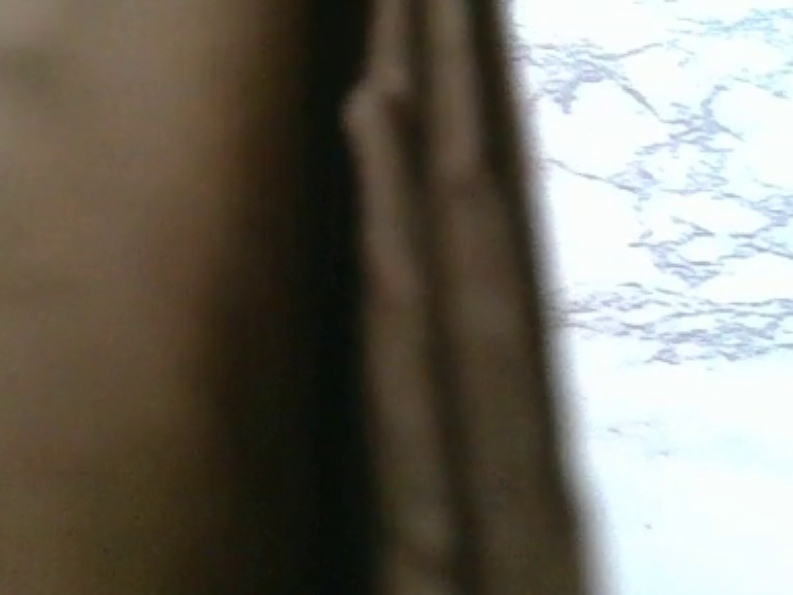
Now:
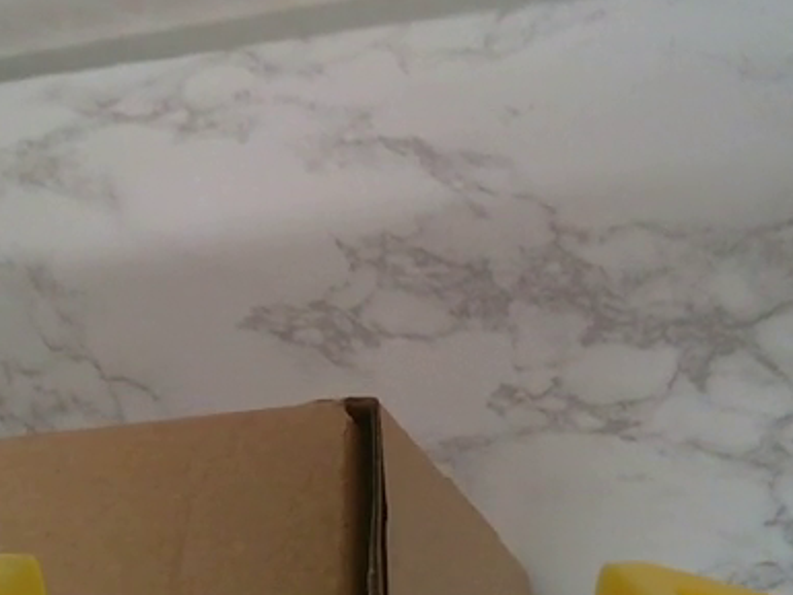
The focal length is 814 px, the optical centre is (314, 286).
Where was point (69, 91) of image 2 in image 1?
out of view
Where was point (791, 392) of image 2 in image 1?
[659, 124]
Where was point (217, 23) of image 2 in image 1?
out of view
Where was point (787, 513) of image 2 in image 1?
[653, 237]
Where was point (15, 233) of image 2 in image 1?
out of view
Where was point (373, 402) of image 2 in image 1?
moved
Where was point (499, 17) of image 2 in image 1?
out of view
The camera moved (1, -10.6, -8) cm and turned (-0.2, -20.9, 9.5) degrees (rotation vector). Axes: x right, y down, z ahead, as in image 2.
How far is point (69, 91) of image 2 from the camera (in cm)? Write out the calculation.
Same point in image 1: out of view, so can't triangulate
Depth by eye ≈ 49.1 cm
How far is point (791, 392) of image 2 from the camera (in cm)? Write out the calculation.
Same point in image 1: (659, 124)
Lens distortion: small
With the camera's turn undone = (659, 124) rotated by (0.2, 20.9, -9.5) degrees = (1049, -21)
Disparity in y = -21 - 392 = -413 px
Pixels from centre = -21 - 286 = -307 px
Depth = (focal length · move down - pixels from centre · move ahead) / disparity = (814 · (-10.6) - (-307) · (-8)) / (-413) = (-8628.4 - 2456) / (-413) = -11084.4 / (-413) = 26.8 cm
